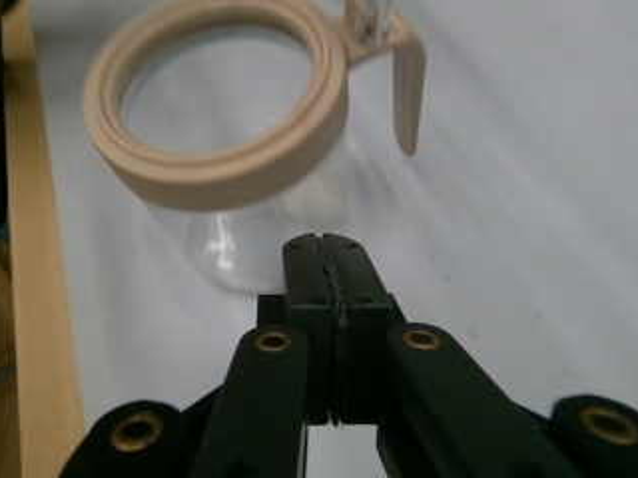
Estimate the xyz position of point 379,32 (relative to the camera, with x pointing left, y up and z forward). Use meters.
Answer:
(-0.017, 0.060, 0.127)

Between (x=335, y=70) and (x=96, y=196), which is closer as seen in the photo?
(x=335, y=70)

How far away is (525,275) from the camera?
0.607 feet

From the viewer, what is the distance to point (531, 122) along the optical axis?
0.717 ft

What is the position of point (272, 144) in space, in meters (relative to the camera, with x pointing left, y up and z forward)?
(0.012, 0.024, 0.110)

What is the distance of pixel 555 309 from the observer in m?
0.18

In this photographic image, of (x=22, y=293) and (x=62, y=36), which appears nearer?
(x=22, y=293)

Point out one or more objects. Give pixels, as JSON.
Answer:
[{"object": "jar", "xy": [260, 214]}]

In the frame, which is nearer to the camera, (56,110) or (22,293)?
(22,293)

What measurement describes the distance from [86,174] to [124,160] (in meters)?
0.13

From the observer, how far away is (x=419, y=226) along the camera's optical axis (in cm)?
19.7

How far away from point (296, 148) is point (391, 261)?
93 mm

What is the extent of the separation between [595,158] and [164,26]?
19.2cm

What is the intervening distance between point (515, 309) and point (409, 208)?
6.0 centimetres

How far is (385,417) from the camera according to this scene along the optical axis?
2.93 inches

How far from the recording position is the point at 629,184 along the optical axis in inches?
7.92

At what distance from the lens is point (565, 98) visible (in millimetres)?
224

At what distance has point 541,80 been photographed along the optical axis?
0.23 meters
